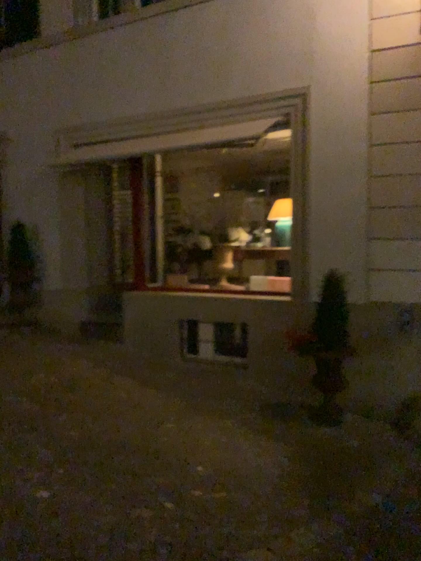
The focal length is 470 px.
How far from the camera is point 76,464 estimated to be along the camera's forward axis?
134 inches

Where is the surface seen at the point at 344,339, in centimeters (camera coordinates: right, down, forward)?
(130, 63, 457)

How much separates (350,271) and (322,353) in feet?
2.88

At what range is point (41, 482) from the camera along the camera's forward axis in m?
3.16

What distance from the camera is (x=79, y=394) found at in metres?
4.70

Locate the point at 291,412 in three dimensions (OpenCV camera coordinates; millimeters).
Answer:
(824, 1383, 4754)

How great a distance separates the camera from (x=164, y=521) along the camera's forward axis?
2885 millimetres

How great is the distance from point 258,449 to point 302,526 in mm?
957

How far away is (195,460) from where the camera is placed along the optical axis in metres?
3.61

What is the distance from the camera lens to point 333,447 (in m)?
4.15

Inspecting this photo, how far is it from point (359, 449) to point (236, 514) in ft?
5.33

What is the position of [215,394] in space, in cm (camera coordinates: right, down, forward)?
(6, 127, 498)

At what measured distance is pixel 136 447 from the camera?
3725mm

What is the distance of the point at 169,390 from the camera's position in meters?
5.00

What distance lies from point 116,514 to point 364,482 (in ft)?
6.22

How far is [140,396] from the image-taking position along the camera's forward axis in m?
4.75
